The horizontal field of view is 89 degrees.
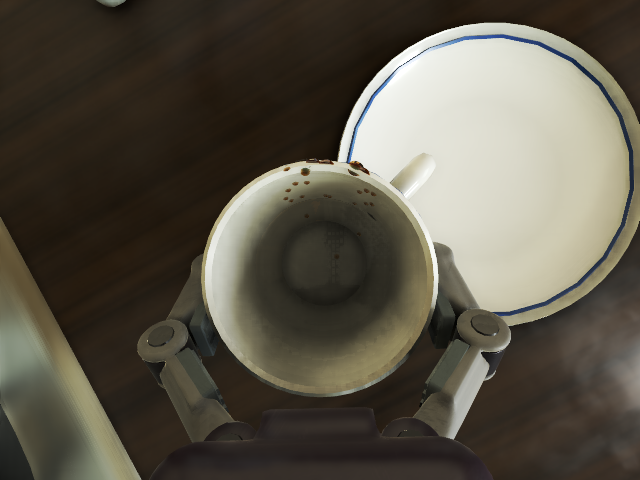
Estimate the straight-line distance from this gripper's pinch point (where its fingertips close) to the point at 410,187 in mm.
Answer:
43

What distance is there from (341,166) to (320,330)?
7.3cm

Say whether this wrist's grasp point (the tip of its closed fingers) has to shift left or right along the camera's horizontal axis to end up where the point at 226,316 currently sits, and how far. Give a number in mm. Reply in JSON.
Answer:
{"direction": "left", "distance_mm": 29}

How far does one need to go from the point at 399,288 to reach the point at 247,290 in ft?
0.184

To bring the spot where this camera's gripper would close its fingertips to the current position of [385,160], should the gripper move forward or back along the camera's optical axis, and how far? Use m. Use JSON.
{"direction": "forward", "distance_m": 0.061}

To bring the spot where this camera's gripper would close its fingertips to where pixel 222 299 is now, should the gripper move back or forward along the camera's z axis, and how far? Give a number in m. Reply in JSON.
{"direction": "back", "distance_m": 0.019}

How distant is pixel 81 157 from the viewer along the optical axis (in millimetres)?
196

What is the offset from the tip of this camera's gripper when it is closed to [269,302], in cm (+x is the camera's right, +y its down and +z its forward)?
(-2.2, 1.6, 1.6)

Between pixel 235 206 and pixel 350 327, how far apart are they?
0.071 m

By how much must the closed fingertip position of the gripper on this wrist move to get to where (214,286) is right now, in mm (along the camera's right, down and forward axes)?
(-32, 4, -23)

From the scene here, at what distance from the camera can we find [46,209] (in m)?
0.197

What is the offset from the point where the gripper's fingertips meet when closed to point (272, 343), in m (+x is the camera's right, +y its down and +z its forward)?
(-0.017, 0.026, -0.008)

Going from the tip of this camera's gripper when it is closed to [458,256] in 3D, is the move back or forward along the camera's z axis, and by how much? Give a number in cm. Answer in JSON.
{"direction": "forward", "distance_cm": 6.3}

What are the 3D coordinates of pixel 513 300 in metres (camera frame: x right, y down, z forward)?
(0.103, 0.032, 0.174)

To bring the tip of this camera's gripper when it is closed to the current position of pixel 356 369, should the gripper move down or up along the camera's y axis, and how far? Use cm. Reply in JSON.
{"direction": "down", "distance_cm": 3.0}

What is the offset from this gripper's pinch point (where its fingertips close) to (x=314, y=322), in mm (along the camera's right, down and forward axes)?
(-3, 26, 19)

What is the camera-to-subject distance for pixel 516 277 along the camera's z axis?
0.177 meters

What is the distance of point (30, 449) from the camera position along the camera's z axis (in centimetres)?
19.7

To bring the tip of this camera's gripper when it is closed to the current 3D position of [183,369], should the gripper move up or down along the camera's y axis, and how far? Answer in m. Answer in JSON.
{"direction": "down", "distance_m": 0.022}

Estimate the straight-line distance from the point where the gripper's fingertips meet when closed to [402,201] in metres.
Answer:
0.042
